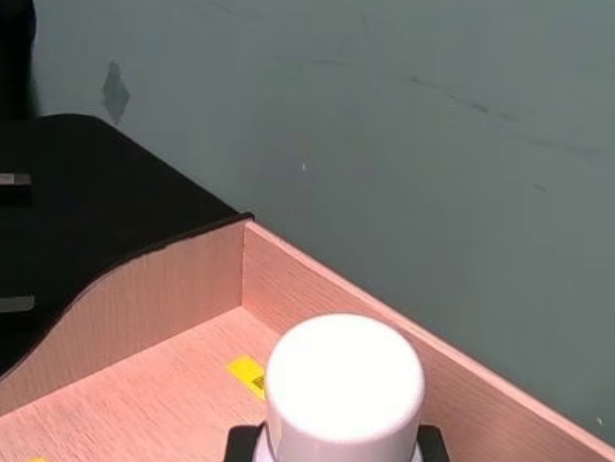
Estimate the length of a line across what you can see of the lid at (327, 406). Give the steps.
Real size ~ 3.0 cm
Opposite edges: (268, 406), (419, 406)
Size in pixels = 419 - 268 = 151 px
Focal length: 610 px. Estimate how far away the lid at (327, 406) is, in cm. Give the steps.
Distance = focal length * real size / size in pixels = 610 * 3.0 / 151 = 12.1 cm
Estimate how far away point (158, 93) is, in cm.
66.9
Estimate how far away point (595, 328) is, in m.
0.368
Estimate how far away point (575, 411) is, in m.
0.396
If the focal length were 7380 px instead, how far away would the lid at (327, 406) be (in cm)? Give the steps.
Distance = focal length * real size / size in pixels = 7380 * 3.0 / 151 = 146.6 cm
